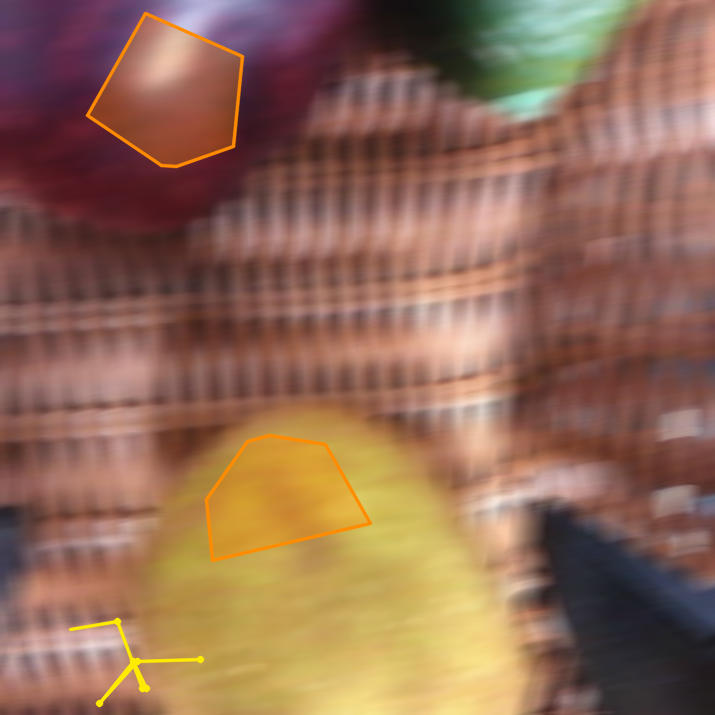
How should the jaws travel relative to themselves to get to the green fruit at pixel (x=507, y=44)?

Right 0.030 m, up 0.079 m, back 0.002 m

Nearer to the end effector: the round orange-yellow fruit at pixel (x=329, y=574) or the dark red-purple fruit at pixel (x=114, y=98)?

The round orange-yellow fruit

